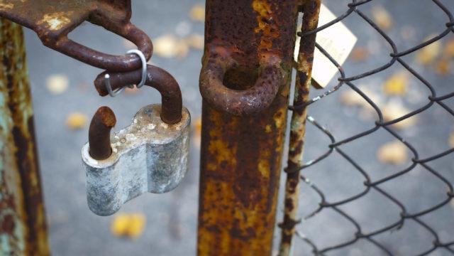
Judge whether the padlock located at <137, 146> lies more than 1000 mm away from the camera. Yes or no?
No.
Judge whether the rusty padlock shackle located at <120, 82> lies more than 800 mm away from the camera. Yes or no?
No.
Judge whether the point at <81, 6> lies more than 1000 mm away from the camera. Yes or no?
No.
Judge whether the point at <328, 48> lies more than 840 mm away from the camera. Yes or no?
No.
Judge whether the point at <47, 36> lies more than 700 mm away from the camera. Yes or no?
No.
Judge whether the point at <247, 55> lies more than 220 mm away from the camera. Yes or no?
Yes.
